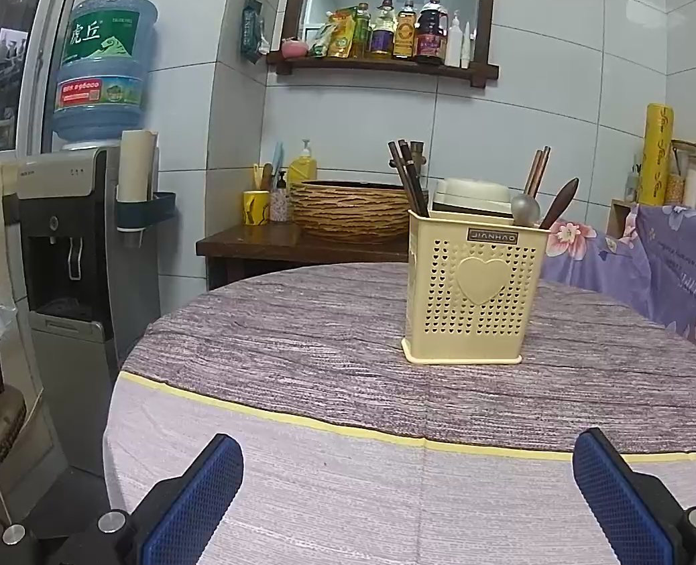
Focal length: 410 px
<question>Estimate how far from the lens the round table at (421, 538) is. Answer in mm. If it isn't there, say "None".</question>
<answer>Roughly 206 millimetres.</answer>
<question>Check: point (637, 120) nearer than 2000 millimetres to camera?</question>
<answer>Yes.</answer>
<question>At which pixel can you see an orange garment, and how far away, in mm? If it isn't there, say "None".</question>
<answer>None</answer>
<question>Looking at this photo, what's the depth of the metal spoon (mm)? If it isn't there, say "None".</question>
<answer>Roughly 419 millimetres.</answer>
<question>Looking at this photo, what's the depth of point (304, 11) (mm)?</question>
<answer>Roughly 1258 millimetres.</answer>
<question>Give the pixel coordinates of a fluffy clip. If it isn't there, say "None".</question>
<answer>None</answer>
